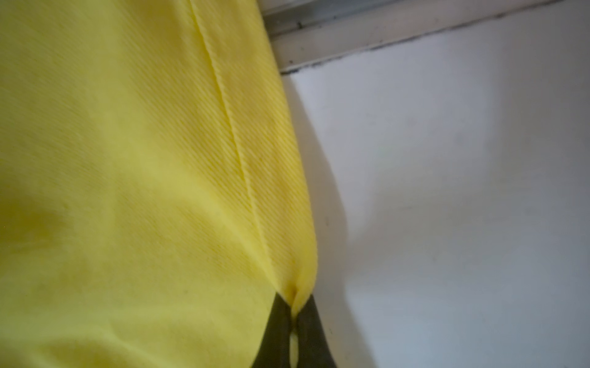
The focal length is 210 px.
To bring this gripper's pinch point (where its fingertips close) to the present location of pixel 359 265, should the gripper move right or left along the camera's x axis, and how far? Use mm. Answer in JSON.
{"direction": "right", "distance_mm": 29}

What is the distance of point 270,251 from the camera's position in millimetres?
74

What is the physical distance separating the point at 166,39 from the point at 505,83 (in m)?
0.105

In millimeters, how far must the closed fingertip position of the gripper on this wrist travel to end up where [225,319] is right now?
34

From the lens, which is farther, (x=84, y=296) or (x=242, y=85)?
(x=84, y=296)

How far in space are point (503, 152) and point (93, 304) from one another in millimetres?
178

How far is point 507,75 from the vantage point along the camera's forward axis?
63 millimetres

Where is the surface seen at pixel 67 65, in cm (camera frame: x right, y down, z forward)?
(-7.5, -3.6, 6.8)

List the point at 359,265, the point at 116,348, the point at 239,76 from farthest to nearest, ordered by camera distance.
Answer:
the point at 116,348
the point at 359,265
the point at 239,76

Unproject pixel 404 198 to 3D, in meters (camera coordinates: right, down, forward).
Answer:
(0.042, 0.005, 0.079)

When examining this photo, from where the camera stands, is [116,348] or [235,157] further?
[116,348]

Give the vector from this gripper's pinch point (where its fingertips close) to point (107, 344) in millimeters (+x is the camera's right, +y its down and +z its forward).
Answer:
(-99, 30, 16)

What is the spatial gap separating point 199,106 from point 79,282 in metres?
0.095

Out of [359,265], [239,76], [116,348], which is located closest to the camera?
[239,76]

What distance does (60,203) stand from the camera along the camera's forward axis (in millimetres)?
83

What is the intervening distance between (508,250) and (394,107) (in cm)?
7.3

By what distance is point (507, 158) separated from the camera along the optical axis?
71mm

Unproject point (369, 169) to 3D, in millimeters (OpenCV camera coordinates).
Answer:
(27, -5, 75)

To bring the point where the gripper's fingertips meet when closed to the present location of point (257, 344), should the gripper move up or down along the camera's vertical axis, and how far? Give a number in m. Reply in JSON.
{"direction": "down", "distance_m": 0.025}

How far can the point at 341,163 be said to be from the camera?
7.5 centimetres

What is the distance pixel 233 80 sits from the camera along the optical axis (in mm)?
65

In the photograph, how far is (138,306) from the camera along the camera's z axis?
9.5 cm

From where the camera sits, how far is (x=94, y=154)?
0.250 feet

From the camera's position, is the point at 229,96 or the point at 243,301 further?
the point at 243,301

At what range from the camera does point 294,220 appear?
0.247 feet
